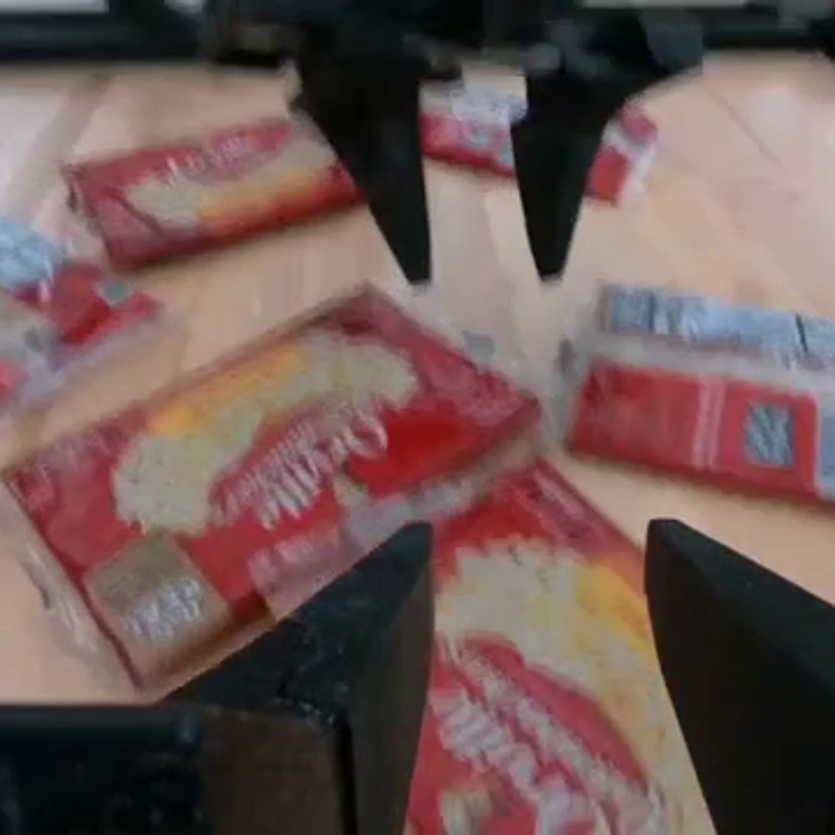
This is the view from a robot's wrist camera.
If the red popcorn bag at 773,402 gets towed away from the middle of the image, which side goes last, right or left?
[A] right [B] left
B
If the image were mistakenly rotated a full 360 degrees, which side of centre would the red popcorn bag at 773,402 land on, left or right?
[A] right [B] left
A
